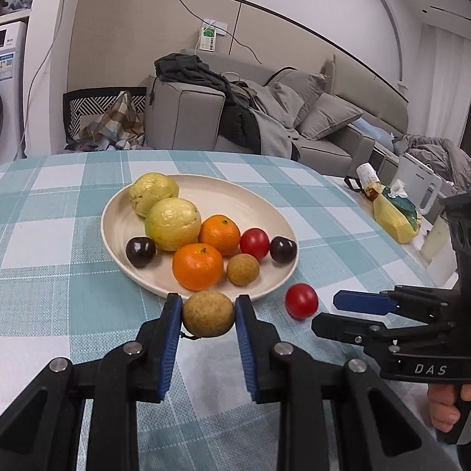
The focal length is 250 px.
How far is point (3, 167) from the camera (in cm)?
30.9
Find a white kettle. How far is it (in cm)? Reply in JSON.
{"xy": [416, 176], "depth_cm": 60.4}
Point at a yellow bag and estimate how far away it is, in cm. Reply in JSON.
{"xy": [387, 216], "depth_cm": 54.4}
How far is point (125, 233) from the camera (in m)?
0.24
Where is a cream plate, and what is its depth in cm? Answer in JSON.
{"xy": [213, 196], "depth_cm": 31.7}
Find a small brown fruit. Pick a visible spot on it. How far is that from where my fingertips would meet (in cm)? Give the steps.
Where the fingertips would meet: pixel (207, 301), depth ≈ 13.1 cm
Small brown fruit: pixel (242, 270), depth ≈ 20.4 cm
Forward = object depth - fingertip depth = 20.4 - 13.1 = 7.3 cm
Right of the fingertips ≈ 2.9 cm
Down from the fingertips ≈ -0.7 cm
Total distance = √(forward² + right² + down²) = √(7.3² + 2.9² + (-0.7)²) = 7.9 cm
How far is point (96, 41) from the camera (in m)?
1.01
